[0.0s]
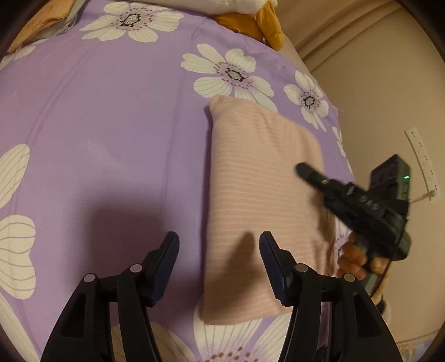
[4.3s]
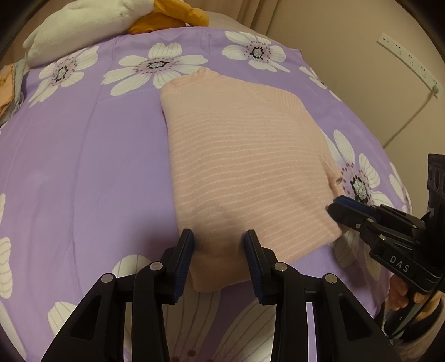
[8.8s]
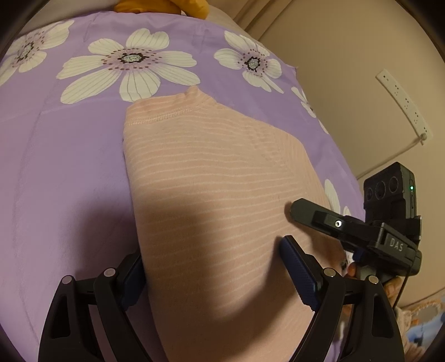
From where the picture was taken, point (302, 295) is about 2.8in away.
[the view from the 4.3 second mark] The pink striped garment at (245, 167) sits 5.3in from the camera.
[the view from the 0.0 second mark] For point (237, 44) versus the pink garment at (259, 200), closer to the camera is the pink garment at (259, 200).
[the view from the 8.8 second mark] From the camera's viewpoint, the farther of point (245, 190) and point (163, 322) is point (245, 190).
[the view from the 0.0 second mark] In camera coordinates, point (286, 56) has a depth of 21.1in.
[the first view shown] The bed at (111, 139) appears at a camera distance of 5.3in.
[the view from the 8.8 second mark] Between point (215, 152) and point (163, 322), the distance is 4.5in.
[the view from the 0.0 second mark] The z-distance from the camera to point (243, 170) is 6.5in.
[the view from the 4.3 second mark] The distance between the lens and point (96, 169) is 5.4in.
